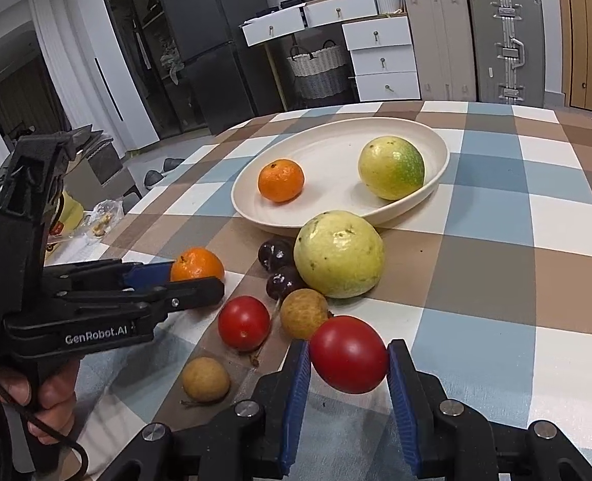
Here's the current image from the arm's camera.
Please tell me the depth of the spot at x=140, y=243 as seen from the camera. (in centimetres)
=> 34.2
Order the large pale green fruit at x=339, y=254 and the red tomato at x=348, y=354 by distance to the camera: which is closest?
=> red tomato
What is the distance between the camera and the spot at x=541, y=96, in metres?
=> 1.077
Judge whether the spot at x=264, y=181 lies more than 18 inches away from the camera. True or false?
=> false
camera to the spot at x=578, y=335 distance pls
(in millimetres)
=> 109
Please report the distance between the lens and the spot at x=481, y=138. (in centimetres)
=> 28.8
